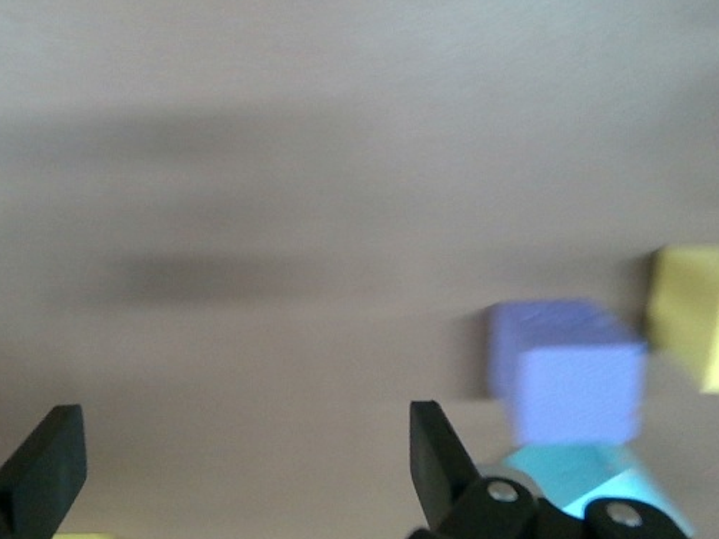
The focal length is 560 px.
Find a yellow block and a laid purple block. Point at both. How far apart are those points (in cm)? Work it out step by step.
Yellow block: at (692, 312), depth ~ 29.9 cm
Laid purple block: at (565, 363), depth ~ 29.0 cm
Difference across the image ~ 7.9 cm
Depth difference = 29.9 - 29.0 = 0.9 cm
Straight-line distance = sqrt(difference across the image**2 + depth difference**2) = sqrt(7.9**2 + 0.9**2) = 8.0 cm
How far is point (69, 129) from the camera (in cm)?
34.0
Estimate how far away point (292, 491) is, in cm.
39.1
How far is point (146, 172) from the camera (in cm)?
34.3
